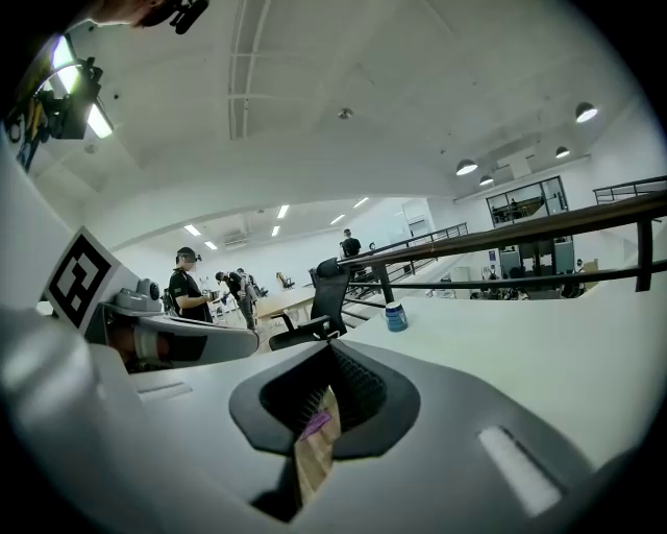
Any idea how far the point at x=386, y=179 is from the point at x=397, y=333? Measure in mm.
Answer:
3570 mm
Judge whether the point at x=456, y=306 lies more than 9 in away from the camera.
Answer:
yes
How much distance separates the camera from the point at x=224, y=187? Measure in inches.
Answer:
73.6 in
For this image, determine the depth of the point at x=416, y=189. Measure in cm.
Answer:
373.4 cm
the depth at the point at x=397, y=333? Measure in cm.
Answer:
51.1 cm
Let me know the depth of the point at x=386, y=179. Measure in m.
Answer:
3.193 m
